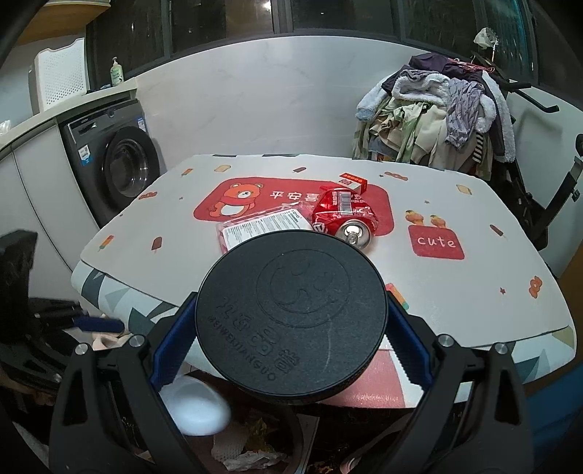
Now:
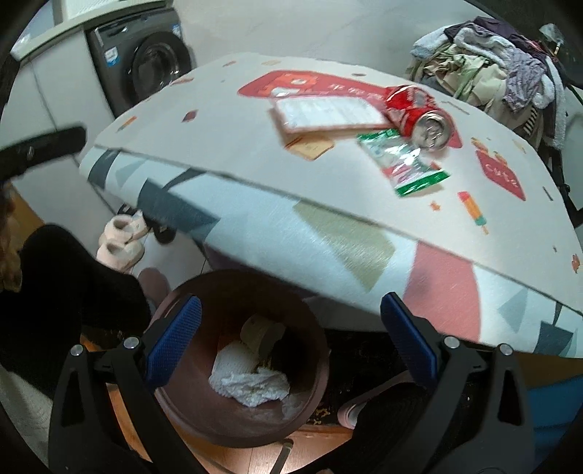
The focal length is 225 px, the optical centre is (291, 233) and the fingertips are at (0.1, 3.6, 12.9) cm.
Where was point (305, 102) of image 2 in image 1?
[245, 227]
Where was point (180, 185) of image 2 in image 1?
[158, 315]
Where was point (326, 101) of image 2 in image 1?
[262, 223]
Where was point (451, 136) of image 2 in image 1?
[373, 231]
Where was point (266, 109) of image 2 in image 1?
[214, 237]
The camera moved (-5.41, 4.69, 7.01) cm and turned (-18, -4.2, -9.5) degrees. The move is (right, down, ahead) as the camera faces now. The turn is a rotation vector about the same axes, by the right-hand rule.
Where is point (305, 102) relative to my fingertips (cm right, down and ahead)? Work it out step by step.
Match in image 1: (245, 227)
Lens distortion: too large to triangulate
Estimated depth ≈ 25.9 cm
Right of the camera ≈ 1.8 cm
Down from the camera ≈ -17.3 cm
Offset = (right, down, depth) - fingertips = (1.8, -17.3, 25.9) - (0.1, 3.6, 12.9) = (1.7, -20.9, 13.0) cm
If I closed now, would that point be between the fingertips? no
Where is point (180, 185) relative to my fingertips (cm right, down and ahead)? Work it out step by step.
Match in image 1: (158, 315)
Lens distortion: too large to triangulate
Estimated depth ≈ 20.1 cm
Right of the camera ≈ -11.1 cm
Down from the camera ≈ -4.8 cm
Offset = (right, down, depth) - fingertips = (-11.1, -4.8, 20.1) - (0.1, 3.6, 12.9) = (-11.2, -8.4, 7.2) cm
If I closed now, would that point be between the fingertips? no
